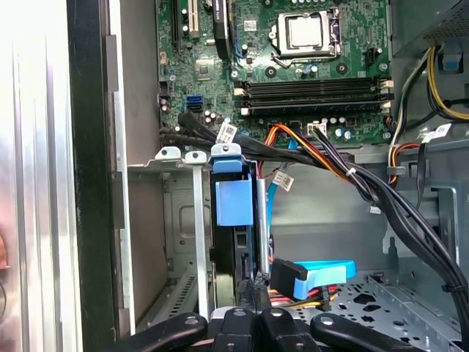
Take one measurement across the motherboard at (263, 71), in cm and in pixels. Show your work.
True span ≈ 24.4 cm
Edge pixels: (159, 71), (389, 71)
Span in the image = 389 - 159 = 230 px
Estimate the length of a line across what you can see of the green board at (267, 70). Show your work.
True span ≈ 24.3 cm
Edge pixels: (159, 70), (388, 70)
Span in the image = 388 - 159 = 229 px
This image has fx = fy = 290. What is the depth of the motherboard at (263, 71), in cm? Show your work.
Distance from the camera = focal length · true span / span in the image = 290 · 24.4 / 230 = 30.8 cm
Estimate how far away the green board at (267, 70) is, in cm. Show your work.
Distance from the camera = focal length · true span / span in the image = 290 · 24.3 / 229 = 30.8 cm
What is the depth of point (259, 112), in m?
0.290
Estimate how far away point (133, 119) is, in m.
0.230
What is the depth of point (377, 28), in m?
0.304
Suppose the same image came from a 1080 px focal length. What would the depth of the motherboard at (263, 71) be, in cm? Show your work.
Distance from the camera = focal length · true span / span in the image = 1080 · 24.4 / 230 = 114.6 cm
